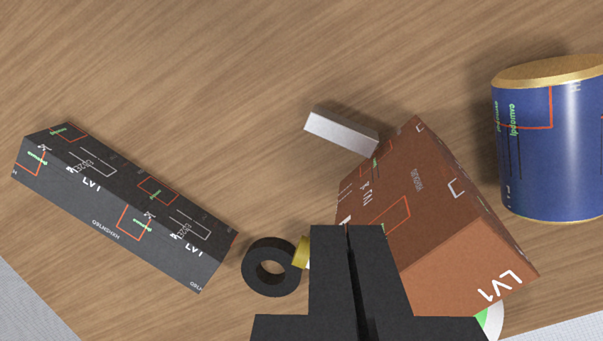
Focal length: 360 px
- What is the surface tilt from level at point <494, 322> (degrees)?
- 37 degrees.
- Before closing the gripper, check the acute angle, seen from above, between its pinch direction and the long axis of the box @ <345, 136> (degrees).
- 23 degrees.
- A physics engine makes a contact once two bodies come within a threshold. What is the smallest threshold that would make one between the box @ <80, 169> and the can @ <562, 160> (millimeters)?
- 253 mm.
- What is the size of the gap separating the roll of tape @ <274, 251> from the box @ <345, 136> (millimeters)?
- 130 mm.
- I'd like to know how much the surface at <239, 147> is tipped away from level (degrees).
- 0 degrees.
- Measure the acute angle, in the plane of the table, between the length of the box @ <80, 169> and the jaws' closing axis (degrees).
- 35 degrees.
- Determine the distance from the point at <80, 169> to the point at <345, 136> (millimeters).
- 242 mm.
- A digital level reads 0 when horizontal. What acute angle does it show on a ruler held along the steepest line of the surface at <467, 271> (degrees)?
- 0 degrees.
